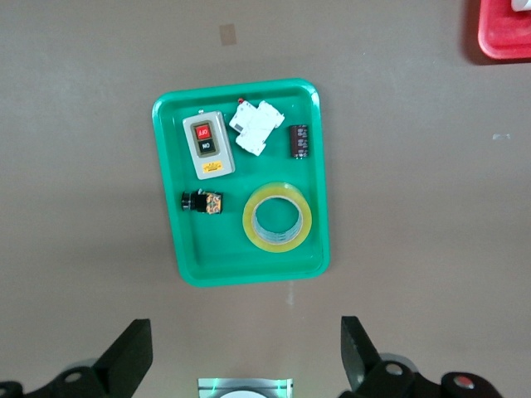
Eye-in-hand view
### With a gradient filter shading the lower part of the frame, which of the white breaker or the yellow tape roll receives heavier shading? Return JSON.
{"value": "the yellow tape roll"}

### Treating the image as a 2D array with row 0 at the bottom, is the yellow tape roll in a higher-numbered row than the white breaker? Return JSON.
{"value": "no"}

